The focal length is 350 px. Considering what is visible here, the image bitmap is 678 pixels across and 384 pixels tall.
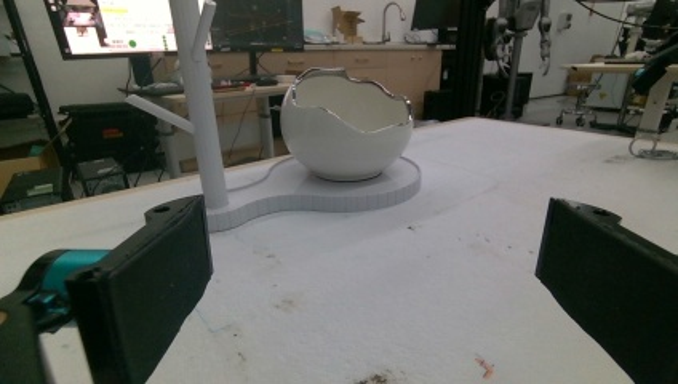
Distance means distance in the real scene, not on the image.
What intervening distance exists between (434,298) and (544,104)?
5435 millimetres

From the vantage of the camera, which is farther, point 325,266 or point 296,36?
point 296,36

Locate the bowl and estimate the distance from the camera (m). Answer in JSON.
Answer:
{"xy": [346, 124], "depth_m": 0.303}

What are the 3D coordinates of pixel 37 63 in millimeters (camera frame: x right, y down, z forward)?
(-1902, -813, 2173)

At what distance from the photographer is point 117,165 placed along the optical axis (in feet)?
4.956

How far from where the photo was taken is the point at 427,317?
0.625ft

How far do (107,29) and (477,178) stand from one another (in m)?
1.564

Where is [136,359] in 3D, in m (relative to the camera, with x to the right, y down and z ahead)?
(-0.034, 0.028, 0.058)

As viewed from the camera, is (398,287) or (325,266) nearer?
(398,287)

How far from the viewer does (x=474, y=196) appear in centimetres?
34.7

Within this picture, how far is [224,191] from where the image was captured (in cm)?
30.5

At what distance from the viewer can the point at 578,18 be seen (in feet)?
14.042

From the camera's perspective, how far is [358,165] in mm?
328

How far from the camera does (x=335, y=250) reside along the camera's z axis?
0.847 ft

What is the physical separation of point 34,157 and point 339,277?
2.349m

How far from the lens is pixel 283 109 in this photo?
0.337m

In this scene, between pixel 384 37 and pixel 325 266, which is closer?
pixel 325 266

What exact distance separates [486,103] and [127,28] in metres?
3.665

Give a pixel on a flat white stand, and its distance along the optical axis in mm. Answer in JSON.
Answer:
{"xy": [320, 192], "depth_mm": 327}
